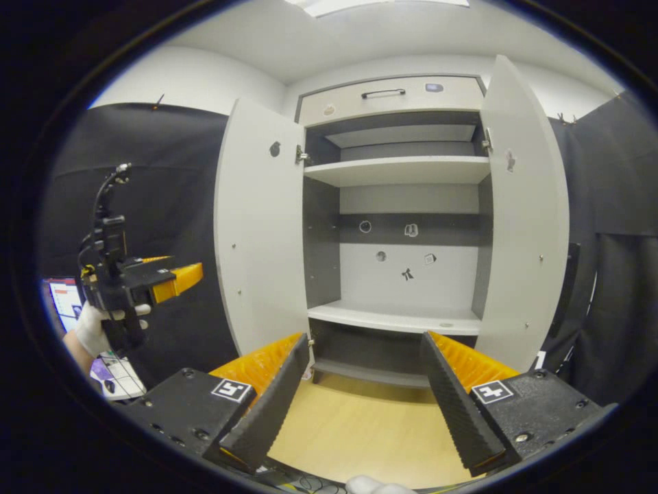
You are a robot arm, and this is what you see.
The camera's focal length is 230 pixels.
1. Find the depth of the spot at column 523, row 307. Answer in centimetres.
Approximately 19.4 cm.
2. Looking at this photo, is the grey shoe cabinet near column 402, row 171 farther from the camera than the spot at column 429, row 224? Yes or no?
No.
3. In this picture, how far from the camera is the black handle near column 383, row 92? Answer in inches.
Approximately 17.3 in.
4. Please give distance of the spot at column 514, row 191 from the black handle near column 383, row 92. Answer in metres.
Approximately 0.450 m.
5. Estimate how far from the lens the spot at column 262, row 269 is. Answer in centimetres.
Approximately 45.0 cm.
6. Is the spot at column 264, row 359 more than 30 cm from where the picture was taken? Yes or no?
No.
